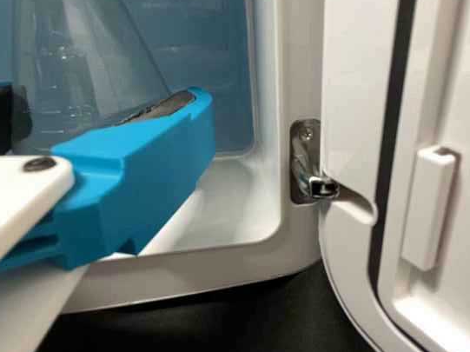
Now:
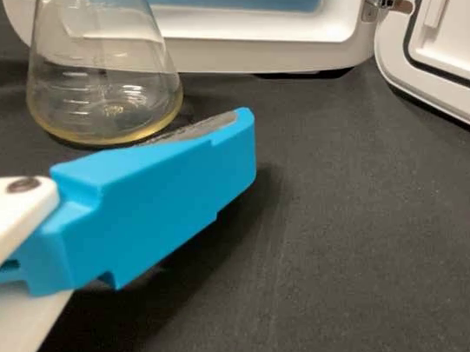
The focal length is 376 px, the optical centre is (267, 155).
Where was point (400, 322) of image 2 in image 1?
out of view
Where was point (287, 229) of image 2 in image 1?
out of view
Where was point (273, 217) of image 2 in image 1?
out of view
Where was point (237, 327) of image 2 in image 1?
out of view
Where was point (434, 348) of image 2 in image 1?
out of view
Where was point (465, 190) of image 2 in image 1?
out of view
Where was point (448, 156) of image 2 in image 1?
out of view
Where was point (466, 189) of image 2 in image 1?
out of view
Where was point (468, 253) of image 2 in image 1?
out of view
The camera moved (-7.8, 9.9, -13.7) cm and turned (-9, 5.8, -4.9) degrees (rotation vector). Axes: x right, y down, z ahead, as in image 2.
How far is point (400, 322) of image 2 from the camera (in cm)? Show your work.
Same point in image 1: out of view, so can't triangulate
Estimated depth ~ 12.2 cm
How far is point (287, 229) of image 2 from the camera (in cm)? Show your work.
Same point in image 1: out of view, so can't triangulate
Estimated depth ~ 15.3 cm
